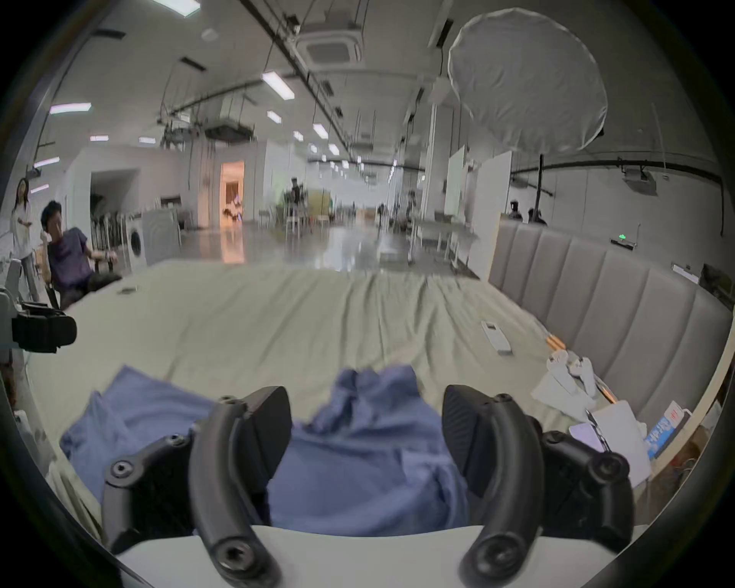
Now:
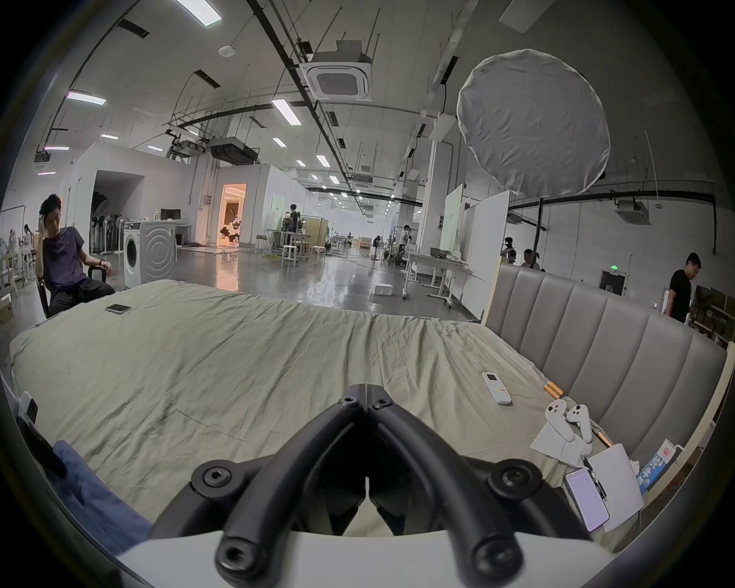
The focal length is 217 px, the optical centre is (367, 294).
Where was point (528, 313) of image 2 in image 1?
[529, 266]
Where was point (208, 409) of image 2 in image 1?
[211, 362]
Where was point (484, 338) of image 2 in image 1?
[486, 293]
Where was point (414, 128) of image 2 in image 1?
[412, 93]
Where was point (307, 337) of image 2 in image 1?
[308, 294]
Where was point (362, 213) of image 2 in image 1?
[365, 181]
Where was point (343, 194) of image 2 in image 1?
[345, 164]
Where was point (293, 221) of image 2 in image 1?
[295, 195]
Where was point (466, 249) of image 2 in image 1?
[471, 212]
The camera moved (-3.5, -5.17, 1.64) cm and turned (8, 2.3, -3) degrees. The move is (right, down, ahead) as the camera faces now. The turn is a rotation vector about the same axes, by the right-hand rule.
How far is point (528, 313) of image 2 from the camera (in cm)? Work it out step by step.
In image 1: (529, 266)
Lens distortion: too large to triangulate
Estimated depth ≈ 72.7 cm
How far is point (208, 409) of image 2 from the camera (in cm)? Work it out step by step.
In image 1: (211, 362)
Lens distortion: too large to triangulate
Estimated depth ≈ 30.4 cm
